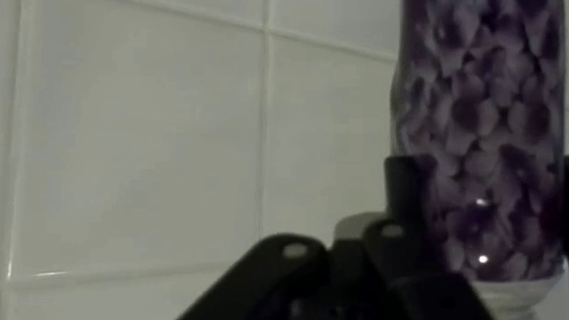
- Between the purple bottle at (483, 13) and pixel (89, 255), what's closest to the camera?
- The purple bottle at (483, 13), it seems.
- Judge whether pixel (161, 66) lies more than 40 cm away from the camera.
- nope
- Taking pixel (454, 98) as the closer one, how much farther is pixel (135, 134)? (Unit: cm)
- Roughly 12.8 cm farther from the camera.
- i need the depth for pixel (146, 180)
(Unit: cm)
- It's about 28.1 cm away.
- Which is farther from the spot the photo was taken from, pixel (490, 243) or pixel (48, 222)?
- The more distant is pixel (48, 222).
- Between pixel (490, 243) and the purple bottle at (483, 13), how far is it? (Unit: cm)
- Approximately 5.3 cm.
